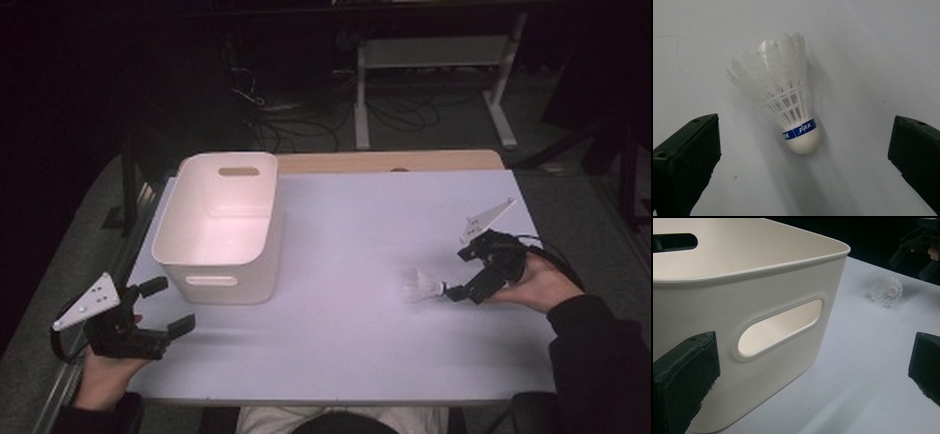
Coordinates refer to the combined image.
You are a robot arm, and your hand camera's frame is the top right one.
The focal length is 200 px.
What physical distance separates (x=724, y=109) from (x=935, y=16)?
21.2cm

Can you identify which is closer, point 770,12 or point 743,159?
point 743,159

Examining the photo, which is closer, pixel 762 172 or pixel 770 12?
pixel 762 172

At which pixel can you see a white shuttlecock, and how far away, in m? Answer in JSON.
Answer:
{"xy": [787, 103], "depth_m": 0.132}

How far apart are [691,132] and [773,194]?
0.310ft

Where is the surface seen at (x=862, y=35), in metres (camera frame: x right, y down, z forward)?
(0.061, -0.067, 0.183)

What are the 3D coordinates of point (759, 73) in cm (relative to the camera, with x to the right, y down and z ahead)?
(-2.3, -2.2, 12.1)

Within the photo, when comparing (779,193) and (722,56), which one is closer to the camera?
(779,193)

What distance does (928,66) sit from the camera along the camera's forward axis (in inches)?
6.86

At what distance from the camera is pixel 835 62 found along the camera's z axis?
0.175 m

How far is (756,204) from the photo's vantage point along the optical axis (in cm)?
14.1

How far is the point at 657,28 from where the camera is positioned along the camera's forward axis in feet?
0.616

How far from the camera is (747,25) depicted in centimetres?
18.7

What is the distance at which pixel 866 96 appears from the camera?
0.166 metres

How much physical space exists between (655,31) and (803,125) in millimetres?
180

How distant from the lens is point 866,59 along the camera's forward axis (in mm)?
176

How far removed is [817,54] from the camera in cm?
17.8

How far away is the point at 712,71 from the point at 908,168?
163 millimetres
